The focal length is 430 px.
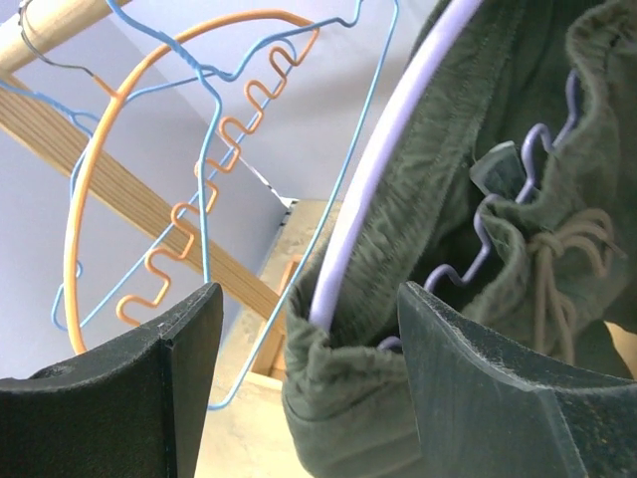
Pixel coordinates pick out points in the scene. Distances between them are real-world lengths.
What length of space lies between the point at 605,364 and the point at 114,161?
1.880ft

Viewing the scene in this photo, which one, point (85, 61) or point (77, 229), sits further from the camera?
point (85, 61)

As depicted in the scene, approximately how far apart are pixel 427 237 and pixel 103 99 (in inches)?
24.23

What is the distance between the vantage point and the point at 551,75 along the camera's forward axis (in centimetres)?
26.3

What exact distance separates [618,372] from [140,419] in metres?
0.521

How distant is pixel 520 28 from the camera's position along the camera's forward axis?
0.246 meters

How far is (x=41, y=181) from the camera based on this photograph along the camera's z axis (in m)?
0.609

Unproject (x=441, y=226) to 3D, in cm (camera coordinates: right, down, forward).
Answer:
(7.0, -0.7, 24.8)

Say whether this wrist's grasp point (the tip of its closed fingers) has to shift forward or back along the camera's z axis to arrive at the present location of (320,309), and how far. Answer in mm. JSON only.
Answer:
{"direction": "forward", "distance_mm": 28}

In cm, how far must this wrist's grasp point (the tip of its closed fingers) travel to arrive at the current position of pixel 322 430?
7.7

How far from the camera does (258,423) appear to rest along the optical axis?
0.696 m

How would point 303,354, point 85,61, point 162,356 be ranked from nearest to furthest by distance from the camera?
point 162,356 → point 303,354 → point 85,61

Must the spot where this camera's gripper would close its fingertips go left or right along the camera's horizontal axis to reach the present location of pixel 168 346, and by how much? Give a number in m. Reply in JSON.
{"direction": "left", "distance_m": 0.029}

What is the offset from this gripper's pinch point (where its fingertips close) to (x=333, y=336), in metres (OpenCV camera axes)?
(0.010, 0.026, 0.046)

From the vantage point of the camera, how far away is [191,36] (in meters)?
0.387

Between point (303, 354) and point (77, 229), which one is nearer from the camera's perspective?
point (303, 354)

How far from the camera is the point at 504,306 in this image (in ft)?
0.627

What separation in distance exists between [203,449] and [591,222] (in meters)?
0.707

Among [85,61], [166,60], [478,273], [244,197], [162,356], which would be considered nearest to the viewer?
[162,356]

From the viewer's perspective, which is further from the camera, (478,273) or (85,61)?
(85,61)

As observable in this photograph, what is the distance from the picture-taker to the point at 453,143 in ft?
0.816

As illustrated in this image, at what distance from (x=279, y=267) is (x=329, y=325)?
0.694m

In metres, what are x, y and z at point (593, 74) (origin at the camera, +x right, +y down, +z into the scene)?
(0.122, -0.073, 0.191)

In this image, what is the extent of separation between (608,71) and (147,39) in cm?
65.5

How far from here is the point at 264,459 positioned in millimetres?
655

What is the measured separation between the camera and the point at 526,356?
0.083m

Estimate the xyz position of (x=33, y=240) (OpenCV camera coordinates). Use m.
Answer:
(-0.405, 0.002, 0.604)
